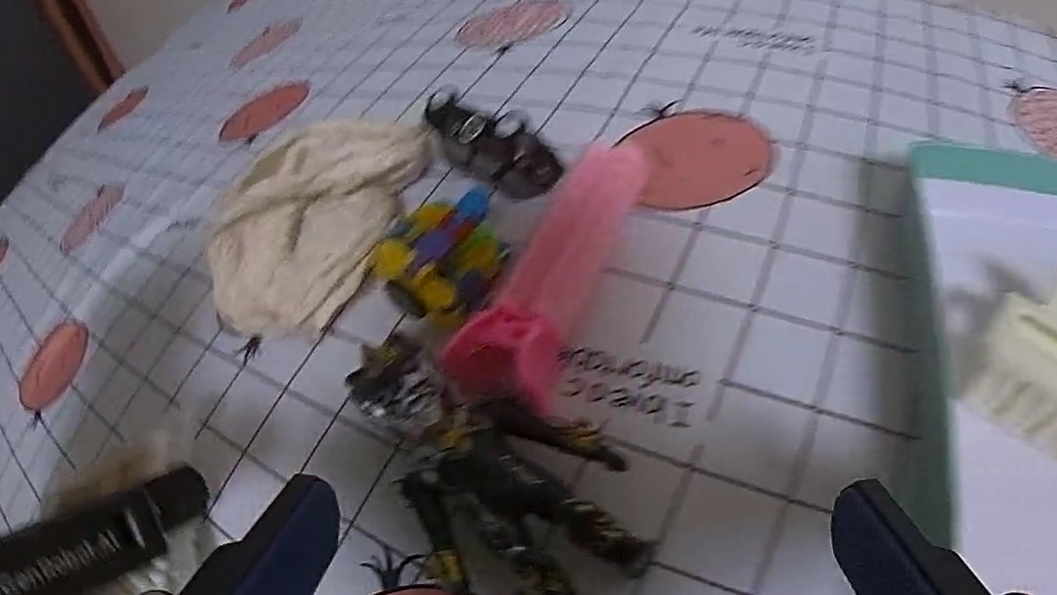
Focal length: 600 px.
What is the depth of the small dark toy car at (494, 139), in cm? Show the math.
Real span: about 3.0 cm
Edges: (474, 179), (508, 113)
Span in the image = sqrt((508 - 474)^2 + (179 - 113)^2) = 74 px
Distance from the camera = focal length * real span / span in the image = 600 * 3.0 / 74 = 24.3 cm
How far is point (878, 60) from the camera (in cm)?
26.5
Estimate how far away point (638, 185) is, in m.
0.220
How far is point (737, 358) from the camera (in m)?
0.182
